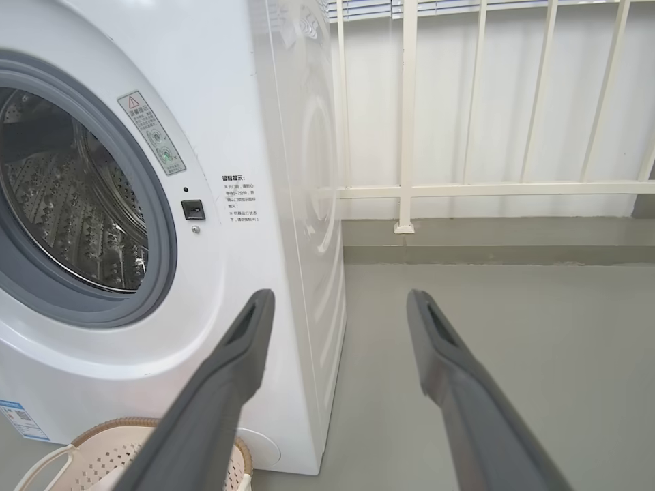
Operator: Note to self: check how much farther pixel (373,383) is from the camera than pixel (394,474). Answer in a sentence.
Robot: Compared with pixel (394,474), pixel (373,383) is farther from the lens by 18.4 cm.
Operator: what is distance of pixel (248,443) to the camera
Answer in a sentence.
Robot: Pixel (248,443) is at a depth of 48.2 cm.
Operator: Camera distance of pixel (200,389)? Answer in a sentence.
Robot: Pixel (200,389) appears at a camera distance of 7.0 cm.
